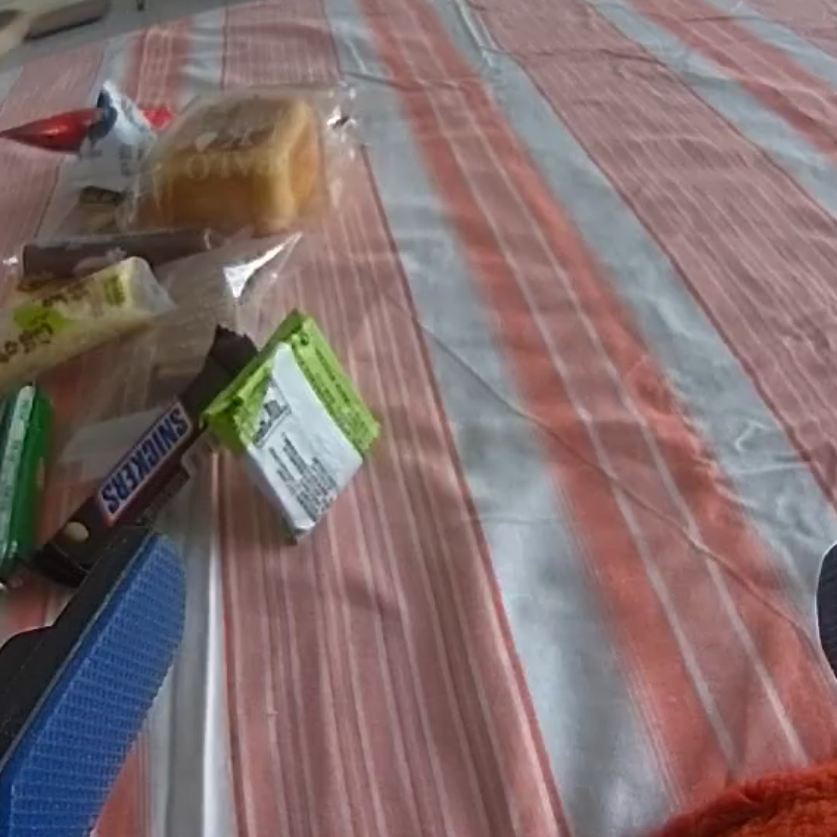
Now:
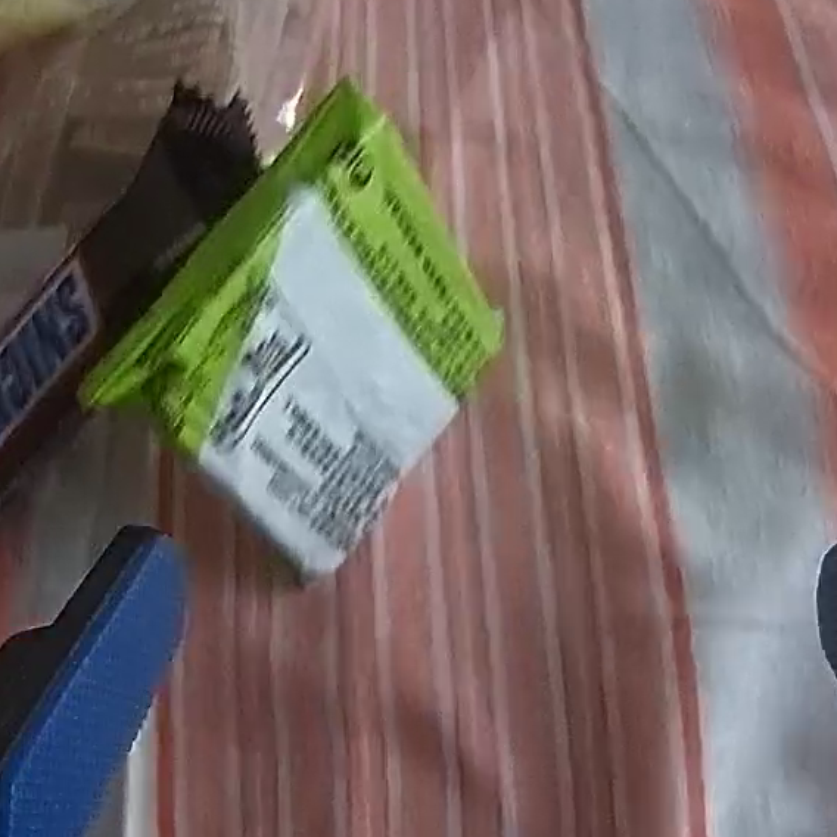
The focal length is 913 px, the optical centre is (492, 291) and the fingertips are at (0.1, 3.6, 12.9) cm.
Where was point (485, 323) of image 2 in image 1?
[371, 422]
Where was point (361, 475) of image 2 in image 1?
[318, 480]
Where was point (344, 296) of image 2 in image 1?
[303, 393]
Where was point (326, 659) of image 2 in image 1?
[308, 569]
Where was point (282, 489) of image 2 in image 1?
[283, 476]
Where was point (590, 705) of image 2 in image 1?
[438, 567]
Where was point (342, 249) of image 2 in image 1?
[300, 371]
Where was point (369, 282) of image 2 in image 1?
[312, 389]
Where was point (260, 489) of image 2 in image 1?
[273, 473]
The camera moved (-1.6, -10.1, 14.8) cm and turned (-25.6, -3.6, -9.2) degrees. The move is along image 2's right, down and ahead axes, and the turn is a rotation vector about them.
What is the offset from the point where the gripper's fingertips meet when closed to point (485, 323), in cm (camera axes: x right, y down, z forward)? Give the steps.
Match in image 1: (371, 422)
Lens distortion: small
With the camera's turn undone = (371, 422) rotated by (25.6, 3.6, 9.2) degrees = (440, -11)
Shift in y = -11 - 323 = -334 px
Pixels from centre = -11 - 291 = -302 px
Depth = (focal length * move down - pixels from centre * move ahead) / shift = (913 * (-10.1) - (-302) * 14.8) / (-334) = (-9221.3 - (-4469.6)) / (-334) = -4751.7 / (-334) = 14.2 cm
Right of the camera = (x - centre x) * depth / focal length = (485 - 492) * 14.2 / 913 = -0.1 cm
Down from the camera = (y - centre y) * depth / focal length = (323 - 291) * 14.2 / 913 = 0.5 cm
Offset = (right, down, depth) - fingertips = (-0.1, 0.5, 14.2) - (0.1, 3.6, 12.9) = (-0.2, -3.1, 1.3) cm
Would the fingertips close on that exact spot? no
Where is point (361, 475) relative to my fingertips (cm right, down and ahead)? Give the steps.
Match in image 1: (318, 480)
Lens distortion: small
With the camera's turn undone = (318, 480) rotated by (25.6, 3.6, 9.2) degrees = (381, 41)
Shift in y = 41 - 475 = -434 px
Pixels from centre = 41 - 291 = -250 px
Depth = (focal length * move down - pixels from centre * move ahead) / shift = (913 * (-10.1) - (-250) * 14.8) / (-434) = (-9221.3 - (-3700)) / (-434) = -5521.3 / (-434) = 12.7 cm
Right of the camera = (x - centre x) * depth / focal length = (361 - 492) * 12.7 / 913 = -1.8 cm
Down from the camera = (y - centre y) * depth / focal length = (475 - 291) * 12.7 / 913 = 2.6 cm
Offset = (right, down, depth) - fingertips = (-1.8, 2.6, 12.7) - (0.1, 3.6, 12.9) = (-1.9, -1.0, -0.2) cm
Would the fingertips close on that exact spot? maybe
